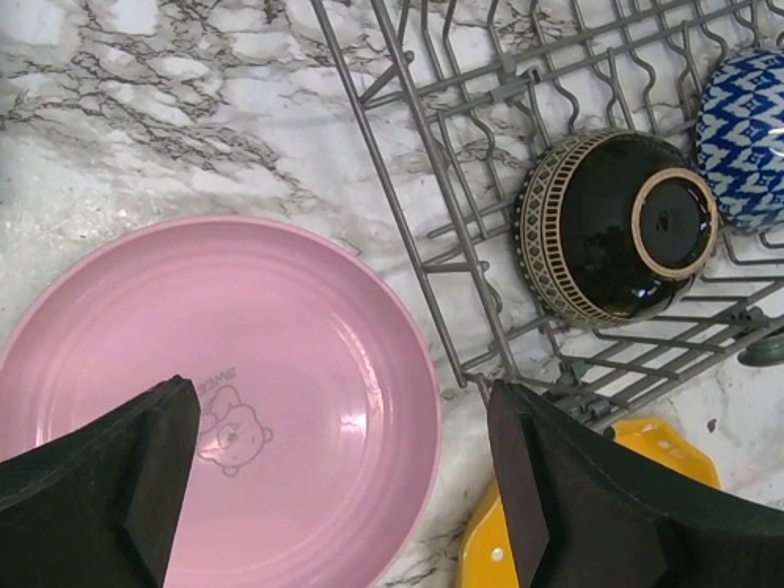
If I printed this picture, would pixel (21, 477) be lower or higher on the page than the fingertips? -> lower
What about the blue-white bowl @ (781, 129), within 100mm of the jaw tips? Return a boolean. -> false
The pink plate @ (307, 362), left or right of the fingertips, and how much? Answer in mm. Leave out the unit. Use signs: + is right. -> -24
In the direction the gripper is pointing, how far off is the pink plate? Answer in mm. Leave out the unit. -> 97
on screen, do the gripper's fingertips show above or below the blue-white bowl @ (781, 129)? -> below
